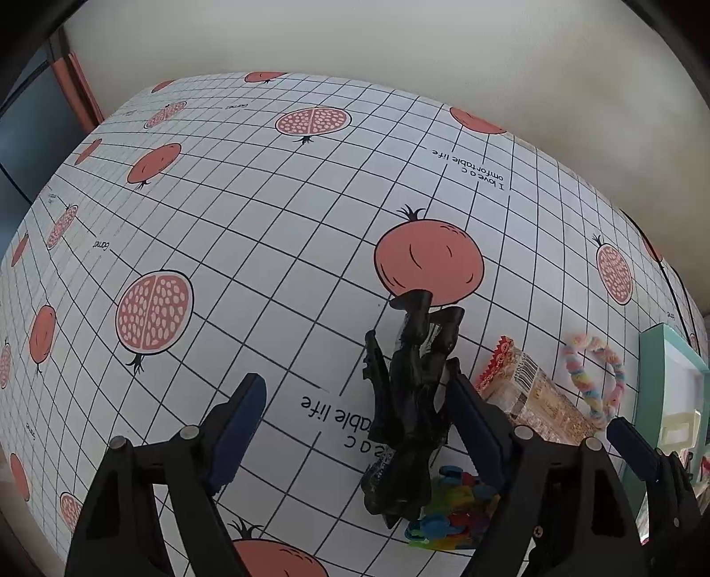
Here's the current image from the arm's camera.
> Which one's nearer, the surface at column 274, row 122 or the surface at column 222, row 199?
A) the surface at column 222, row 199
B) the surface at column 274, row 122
A)
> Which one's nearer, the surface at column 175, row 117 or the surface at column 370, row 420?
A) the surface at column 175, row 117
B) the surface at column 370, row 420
B)
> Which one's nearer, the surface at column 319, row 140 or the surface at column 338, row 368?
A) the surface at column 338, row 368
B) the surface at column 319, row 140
A)
